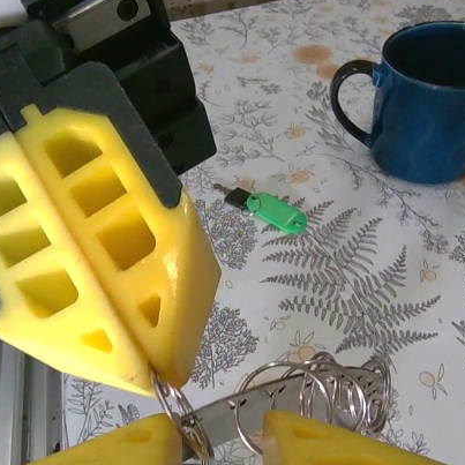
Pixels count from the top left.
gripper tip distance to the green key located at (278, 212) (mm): 252
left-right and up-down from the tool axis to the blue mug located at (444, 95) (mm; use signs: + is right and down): 141, -48
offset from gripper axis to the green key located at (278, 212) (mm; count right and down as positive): 46, 36
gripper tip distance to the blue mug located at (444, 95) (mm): 268
